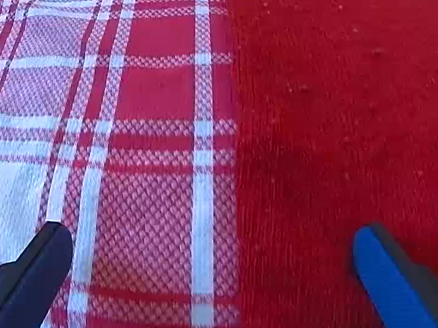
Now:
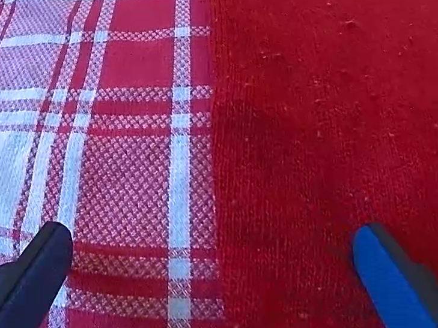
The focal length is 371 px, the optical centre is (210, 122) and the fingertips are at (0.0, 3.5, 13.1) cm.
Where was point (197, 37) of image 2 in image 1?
[219, 65]
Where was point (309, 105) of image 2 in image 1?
[336, 141]
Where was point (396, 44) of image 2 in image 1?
[422, 73]
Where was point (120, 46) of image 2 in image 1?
[137, 73]
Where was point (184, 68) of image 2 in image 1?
[205, 100]
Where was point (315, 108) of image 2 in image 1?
[343, 145]
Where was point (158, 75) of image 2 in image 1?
[179, 107]
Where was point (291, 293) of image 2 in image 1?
out of view
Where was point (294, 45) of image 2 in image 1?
[318, 74]
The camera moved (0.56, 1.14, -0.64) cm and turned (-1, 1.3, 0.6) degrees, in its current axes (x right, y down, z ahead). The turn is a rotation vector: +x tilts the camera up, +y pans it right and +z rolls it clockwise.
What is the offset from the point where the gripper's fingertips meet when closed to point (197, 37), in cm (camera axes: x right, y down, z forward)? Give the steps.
In image 1: (219, 65)
Lens distortion: too large to triangulate
Estimated depth ≈ 17.0 cm
Right of the camera = (x − centre x) × depth / focal length = (197 − 210) × 17.0 / 371 = -0.6 cm
Down from the camera = (y − centre y) × depth / focal length = (37 − 122) × 17.0 / 371 = -3.9 cm
Offset = (right, down, depth) − fingertips = (-0.6, -3.9, 17.0) − (0.0, 3.5, 13.1) = (-0.6, -7.4, 3.9) cm
Would closing now pinch that exact spot? no
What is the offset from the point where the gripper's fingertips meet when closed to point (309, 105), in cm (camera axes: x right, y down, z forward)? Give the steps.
In image 1: (336, 141)
Lens distortion: too large to triangulate
Estimated depth ≈ 13.8 cm
Right of the camera = (x − centre x) × depth / focal length = (309 − 210) × 13.8 / 371 = 3.7 cm
Down from the camera = (y − centre y) × depth / focal length = (105 − 122) × 13.8 / 371 = -0.6 cm
Offset = (right, down, depth) − fingertips = (3.7, -0.6, 13.8) − (0.0, 3.5, 13.1) = (3.7, -4.1, 0.7) cm
Would closing now pinch that exact spot? no
